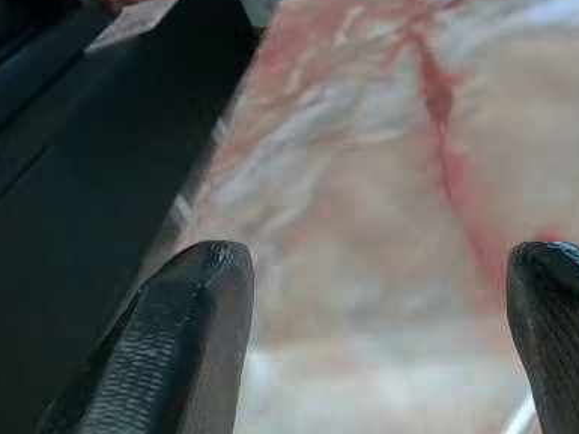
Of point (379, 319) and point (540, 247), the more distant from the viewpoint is point (379, 319).
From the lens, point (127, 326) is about 7cm away.
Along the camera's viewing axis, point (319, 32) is 49cm out.
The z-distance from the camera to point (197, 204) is 36cm.
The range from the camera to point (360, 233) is 28cm.
